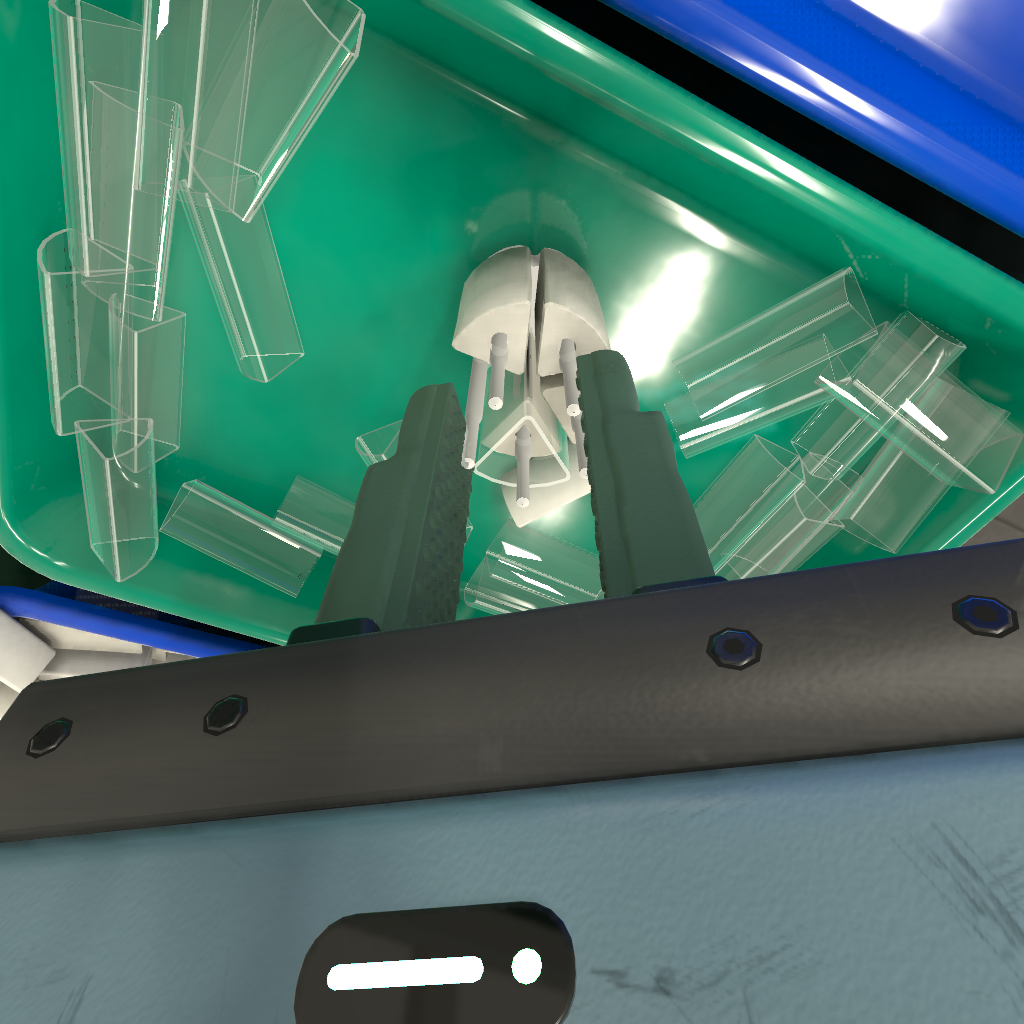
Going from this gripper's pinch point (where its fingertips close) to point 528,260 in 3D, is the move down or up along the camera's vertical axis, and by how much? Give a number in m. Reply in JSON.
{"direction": "up", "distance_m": 0.041}

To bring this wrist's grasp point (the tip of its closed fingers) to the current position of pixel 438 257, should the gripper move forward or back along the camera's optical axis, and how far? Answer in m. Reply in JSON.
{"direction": "forward", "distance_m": 0.044}

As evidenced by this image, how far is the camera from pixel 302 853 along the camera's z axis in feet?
0.171

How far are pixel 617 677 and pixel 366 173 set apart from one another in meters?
0.171

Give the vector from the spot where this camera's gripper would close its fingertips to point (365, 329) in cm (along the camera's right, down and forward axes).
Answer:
(-4.9, -3.4, 5.9)

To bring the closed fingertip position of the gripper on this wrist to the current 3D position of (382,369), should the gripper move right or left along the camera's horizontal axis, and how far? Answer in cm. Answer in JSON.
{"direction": "left", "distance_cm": 4.6}

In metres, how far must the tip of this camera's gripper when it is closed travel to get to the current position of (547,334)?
0.018

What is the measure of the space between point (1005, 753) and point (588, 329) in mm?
122

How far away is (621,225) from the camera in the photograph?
7.43 inches

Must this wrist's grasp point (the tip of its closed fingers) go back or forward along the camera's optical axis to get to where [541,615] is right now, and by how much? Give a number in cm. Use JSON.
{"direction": "back", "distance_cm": 8.3}

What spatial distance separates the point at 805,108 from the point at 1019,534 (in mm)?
1412

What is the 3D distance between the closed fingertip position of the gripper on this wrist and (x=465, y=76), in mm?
88

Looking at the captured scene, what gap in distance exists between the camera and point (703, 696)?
0.183ft

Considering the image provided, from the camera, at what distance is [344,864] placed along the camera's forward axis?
0.166 feet

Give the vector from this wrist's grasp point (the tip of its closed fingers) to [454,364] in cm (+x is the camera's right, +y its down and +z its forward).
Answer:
(-2.2, -2.5, 6.6)

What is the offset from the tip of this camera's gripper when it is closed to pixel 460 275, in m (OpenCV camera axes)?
(-0.018, -0.047, 0.048)

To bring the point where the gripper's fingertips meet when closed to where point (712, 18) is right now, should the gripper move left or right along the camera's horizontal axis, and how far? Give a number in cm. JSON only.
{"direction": "right", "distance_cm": 3.7}

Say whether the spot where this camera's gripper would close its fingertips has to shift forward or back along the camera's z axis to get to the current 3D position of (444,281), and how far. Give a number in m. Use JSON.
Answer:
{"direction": "forward", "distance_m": 0.049}

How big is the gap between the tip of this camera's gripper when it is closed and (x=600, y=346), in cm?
2.4

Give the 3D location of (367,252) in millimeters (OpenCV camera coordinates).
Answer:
(-43, -77, 195)
